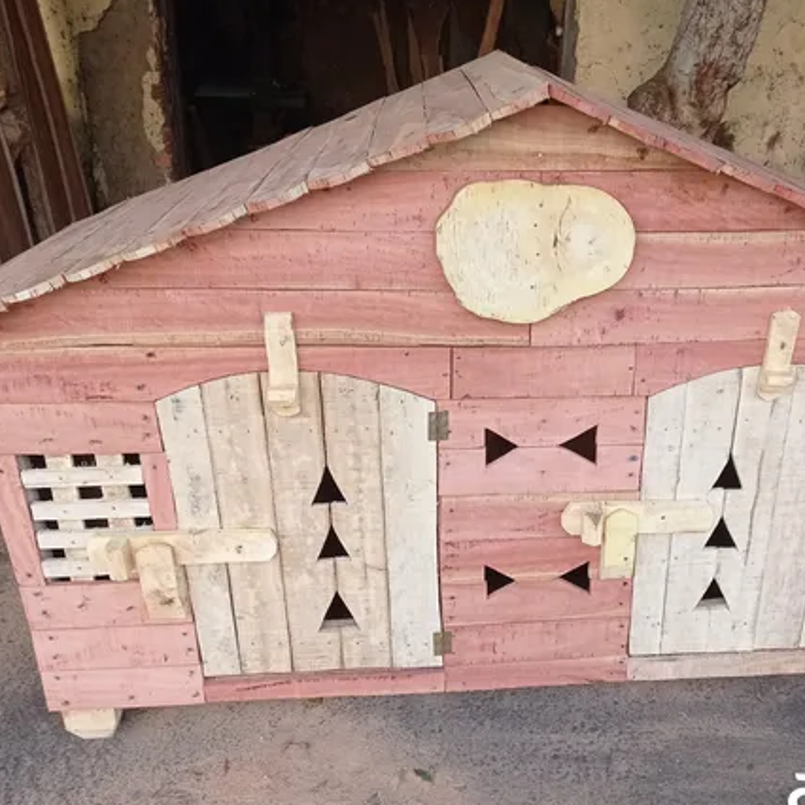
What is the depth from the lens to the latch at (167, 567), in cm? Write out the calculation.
Edge pixels: (87, 558), (276, 555)
Physical size parallel to the image plane ≈ 33.0 cm
Size in pixels = √((276 − 87)² + (558 − 555)²) = 189 px
Focal length ≈ 980 px
Distance from the camera = focal length × physical size / size in pixels = 980 × 33.0 / 189 = 171.1 cm
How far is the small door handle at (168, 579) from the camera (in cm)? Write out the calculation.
Edge pixels: (87, 558), (276, 555)
Physical size parallel to the image plane ≈ 33.0 cm
Size in pixels = √((276 − 87)² + (558 − 555)²) = 189 px
Distance from the camera = focal length × physical size / size in pixels = 980 × 33.0 / 189 = 171.1 cm
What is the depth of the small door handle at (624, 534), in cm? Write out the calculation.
Edge pixels: (560, 520), (717, 520)
Physical size parallel to the image plane ≈ 28.3 cm
Size in pixels = 717 − 560 = 157 px
Distance from the camera = focal length × physical size / size in pixels = 980 × 28.3 / 157 = 176.6 cm
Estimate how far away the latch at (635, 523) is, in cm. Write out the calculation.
Edge pixels: (560, 521), (716, 521)
Physical size parallel to the image plane ≈ 28.1 cm
Size in pixels = 716 − 560 = 156 px
Distance from the camera = focal length × physical size / size in pixels = 980 × 28.1 / 156 = 176.5 cm
